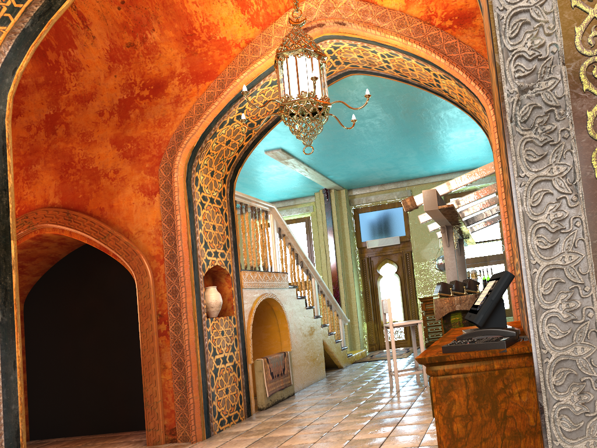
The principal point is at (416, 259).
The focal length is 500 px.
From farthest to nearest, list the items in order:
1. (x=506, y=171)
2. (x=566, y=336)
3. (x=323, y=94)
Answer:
(x=323, y=94) → (x=506, y=171) → (x=566, y=336)

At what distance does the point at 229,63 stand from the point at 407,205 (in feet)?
8.89

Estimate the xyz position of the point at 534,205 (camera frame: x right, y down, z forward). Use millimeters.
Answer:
(428, -200, 1837)

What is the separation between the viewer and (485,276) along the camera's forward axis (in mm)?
12934

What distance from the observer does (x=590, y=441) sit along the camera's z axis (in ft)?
5.76

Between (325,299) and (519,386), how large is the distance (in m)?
8.51

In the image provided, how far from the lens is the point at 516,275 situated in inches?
106

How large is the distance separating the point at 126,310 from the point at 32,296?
1506 millimetres

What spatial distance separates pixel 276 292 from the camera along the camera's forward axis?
7.83 meters

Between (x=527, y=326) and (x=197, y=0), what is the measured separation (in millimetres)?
5550

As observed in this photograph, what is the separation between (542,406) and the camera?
6.21ft

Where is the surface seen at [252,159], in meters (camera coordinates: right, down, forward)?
(-3.35, -2.00, 9.92)

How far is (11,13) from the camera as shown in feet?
11.4

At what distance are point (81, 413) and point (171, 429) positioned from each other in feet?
6.85

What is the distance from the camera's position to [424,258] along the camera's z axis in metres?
13.1

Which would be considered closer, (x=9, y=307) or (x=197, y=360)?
(x=9, y=307)

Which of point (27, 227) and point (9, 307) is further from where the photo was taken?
point (27, 227)

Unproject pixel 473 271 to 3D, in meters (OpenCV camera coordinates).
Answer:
(1.08, 0.23, 9.67)

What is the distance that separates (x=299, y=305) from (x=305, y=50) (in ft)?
16.8

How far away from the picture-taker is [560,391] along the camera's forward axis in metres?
1.80

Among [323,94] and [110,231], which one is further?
[110,231]

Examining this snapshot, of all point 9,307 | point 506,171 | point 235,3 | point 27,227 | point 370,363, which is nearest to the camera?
point 506,171

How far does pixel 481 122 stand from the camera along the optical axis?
20.1 feet
